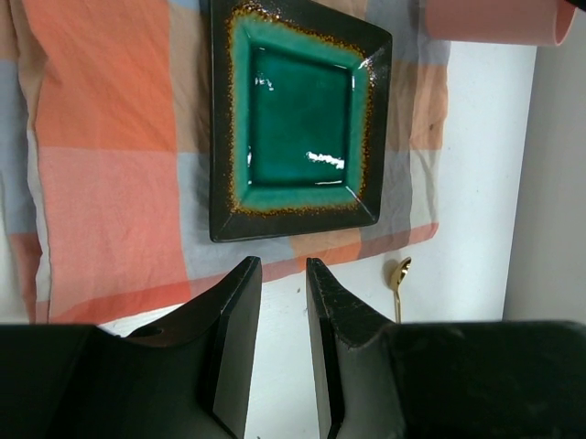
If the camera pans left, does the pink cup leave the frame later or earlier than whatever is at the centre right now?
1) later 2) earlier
2
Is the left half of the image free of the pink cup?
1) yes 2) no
1
